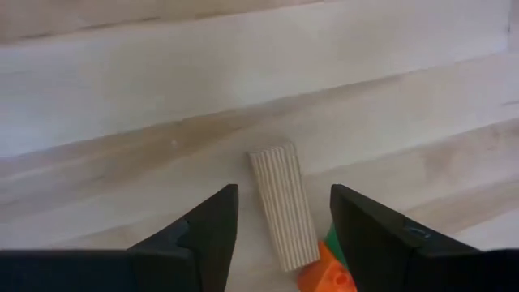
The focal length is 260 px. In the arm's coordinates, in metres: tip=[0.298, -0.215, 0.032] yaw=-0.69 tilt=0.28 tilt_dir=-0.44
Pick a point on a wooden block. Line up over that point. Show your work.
Wooden block: at (282, 204)
Spot straight below the gripper: (267, 170)
Offset right in the image ≈ 0.008 m
Offset up in the image ≈ -0.019 m
Image right, in the arm's axes = (cos(yaw), sin(yaw)) = (cos(-0.69), sin(-0.69)) = (0.771, -0.637)
Image up, in the arm's axes = (-sin(yaw), cos(yaw)) = (0.637, 0.771)
Move = offset right * image right + offset up * image up = 0.008 * (0.771, -0.637) + (-0.019) * (0.637, 0.771) = (-0.006, -0.020) m
New position = tip + move = (0.298, -0.215) + (-0.006, -0.020) = (0.292, -0.235) m
Distance to move = sqrt((-0.006)^2 + (-0.020)^2) = 0.021 m
Already lined up (within 0.02 m)? 0.021 >= 0.02, so no
